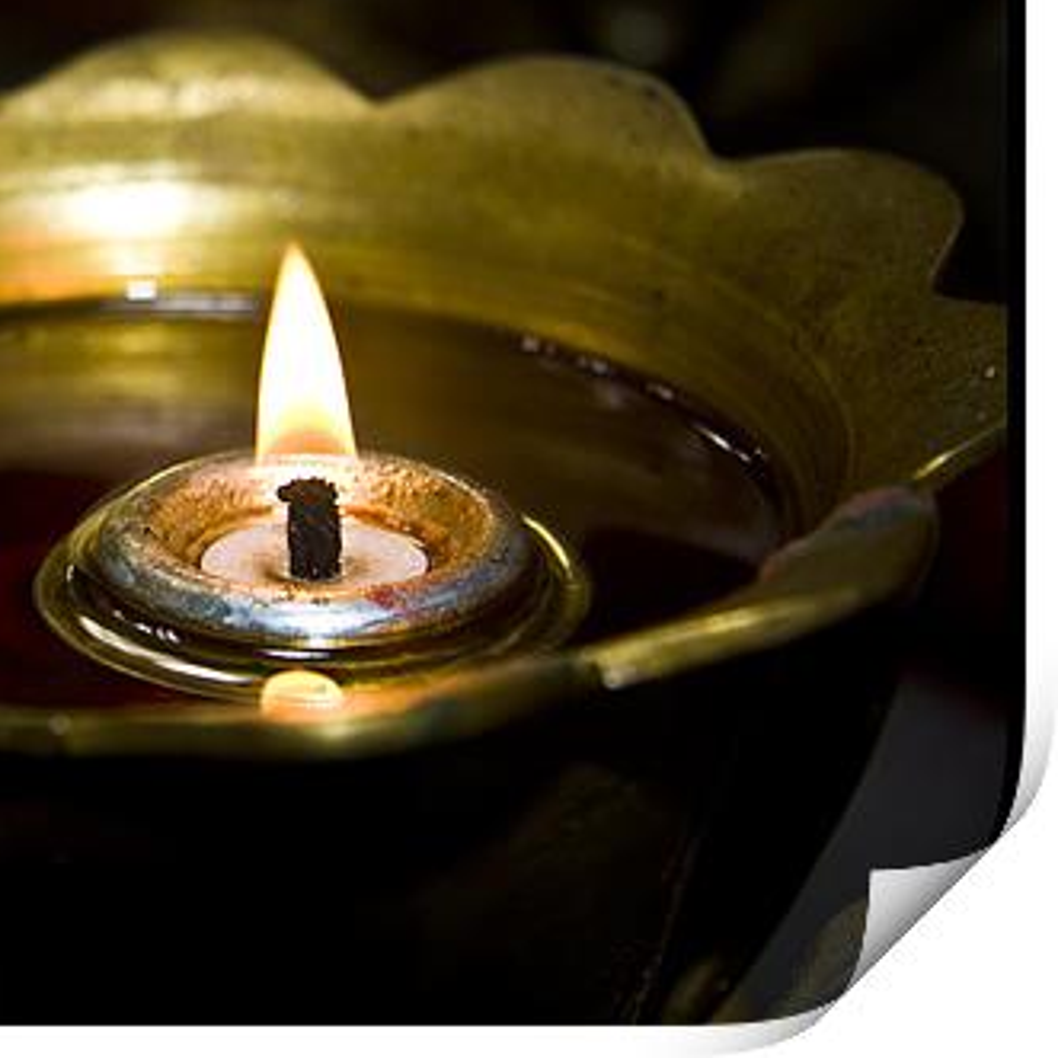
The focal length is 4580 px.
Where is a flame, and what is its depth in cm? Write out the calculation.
Pixel: (302, 372)
Edges: (295, 244), (305, 452)
Size in pixels = √((305 - 295)² + (452 - 244)²) = 208 px
Real size ≈ 1.9 cm
Depth = focal length · real size / size in pixels = 4580 · 1.9 / 208 = 41.8 cm
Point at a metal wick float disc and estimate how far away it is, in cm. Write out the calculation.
Pixel: (298, 621)
Edges: (36, 583), (580, 570)
Size in pixels = √((580 - 36)² + (583 - 570)²) = 544 px
Real size ≈ 4.7 cm
Depth = focal length · real size / size in pixels = 4580 · 4.7 / 544 = 39.6 cm
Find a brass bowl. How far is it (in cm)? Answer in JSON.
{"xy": [180, 215], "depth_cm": 46.9}
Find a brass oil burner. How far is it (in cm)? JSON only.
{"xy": [30, 420], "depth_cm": 44.0}
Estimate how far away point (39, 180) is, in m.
0.464
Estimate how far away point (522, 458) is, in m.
0.429
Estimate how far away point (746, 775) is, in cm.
37.2
